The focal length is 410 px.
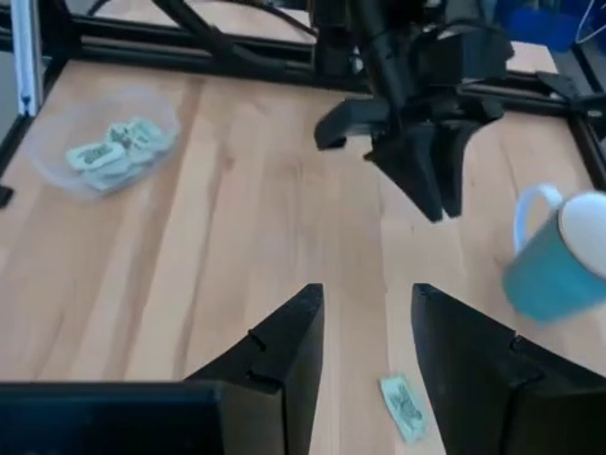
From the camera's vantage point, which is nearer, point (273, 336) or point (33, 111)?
point (273, 336)

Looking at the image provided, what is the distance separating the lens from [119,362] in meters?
0.37

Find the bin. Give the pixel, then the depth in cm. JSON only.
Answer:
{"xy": [104, 144], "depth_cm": 46.3}

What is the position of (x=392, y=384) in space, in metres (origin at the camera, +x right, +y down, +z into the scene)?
(0.083, 0.146, 0.372)

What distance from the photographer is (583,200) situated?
35.4 cm

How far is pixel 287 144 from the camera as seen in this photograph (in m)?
0.52

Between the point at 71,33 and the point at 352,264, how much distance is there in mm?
467

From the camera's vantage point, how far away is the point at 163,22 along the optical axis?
0.60 metres

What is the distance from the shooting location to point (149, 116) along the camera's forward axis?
0.52m

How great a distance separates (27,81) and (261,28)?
0.33m

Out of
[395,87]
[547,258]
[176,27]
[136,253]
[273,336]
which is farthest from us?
[176,27]

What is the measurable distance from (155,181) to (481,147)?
1.382 ft

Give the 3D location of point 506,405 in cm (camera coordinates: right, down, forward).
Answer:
(3.0, 2.6, 5.8)

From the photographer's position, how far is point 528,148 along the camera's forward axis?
55.2 centimetres

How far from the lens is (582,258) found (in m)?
0.32

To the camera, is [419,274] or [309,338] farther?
[419,274]

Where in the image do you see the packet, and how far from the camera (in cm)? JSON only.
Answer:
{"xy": [400, 407], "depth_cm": 36.2}

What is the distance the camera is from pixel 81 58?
560 millimetres

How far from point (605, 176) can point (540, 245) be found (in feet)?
0.82
